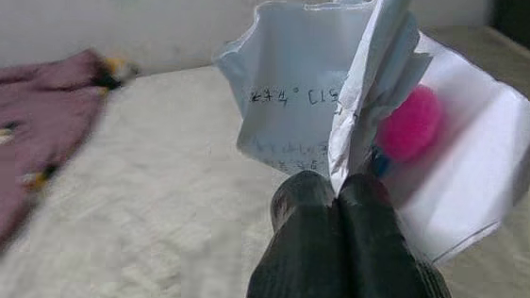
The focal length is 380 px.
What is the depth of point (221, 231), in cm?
64.2
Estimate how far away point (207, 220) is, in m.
0.67
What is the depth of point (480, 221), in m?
0.10
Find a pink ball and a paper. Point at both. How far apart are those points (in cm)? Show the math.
Pink ball: pixel (407, 131), depth ≈ 11.6 cm
Paper: pixel (317, 73), depth ≈ 11.5 cm
Gap across the image ≈ 3.3 cm
Depth gap = 11.6 − 11.5 = 0.1 cm
Distance = √(gap across the image² + depth gap²) = √(3.3² + 0.1²) = 3.3 cm
